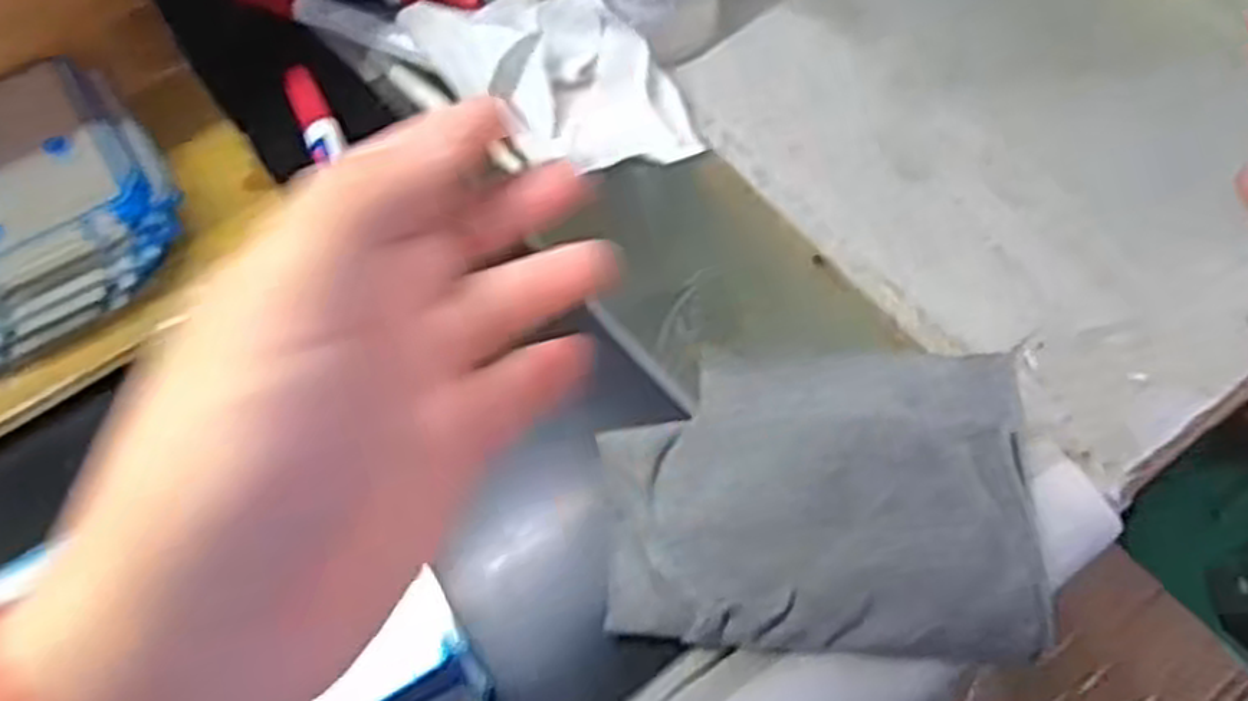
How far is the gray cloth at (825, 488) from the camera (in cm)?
41.5
